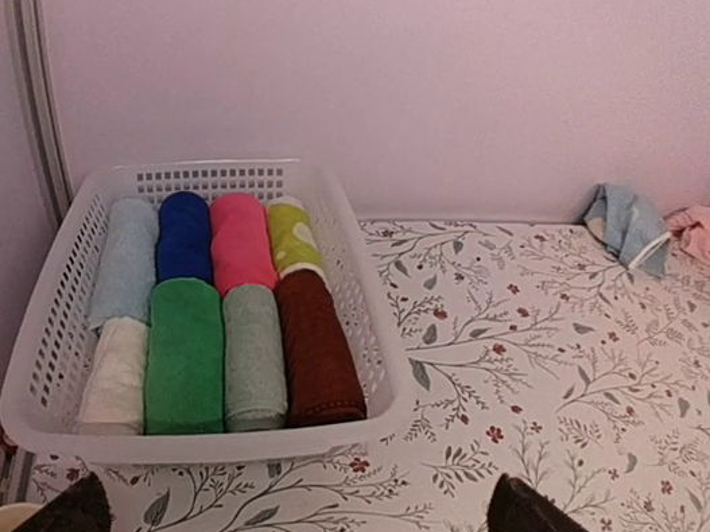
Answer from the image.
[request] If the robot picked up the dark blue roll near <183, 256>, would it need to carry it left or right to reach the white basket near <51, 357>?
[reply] Left.
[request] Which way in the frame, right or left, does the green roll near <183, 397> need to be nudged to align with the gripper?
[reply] Right.
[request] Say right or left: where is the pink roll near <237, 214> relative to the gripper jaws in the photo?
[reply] Left.
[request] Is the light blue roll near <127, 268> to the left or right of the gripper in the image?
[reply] Left.
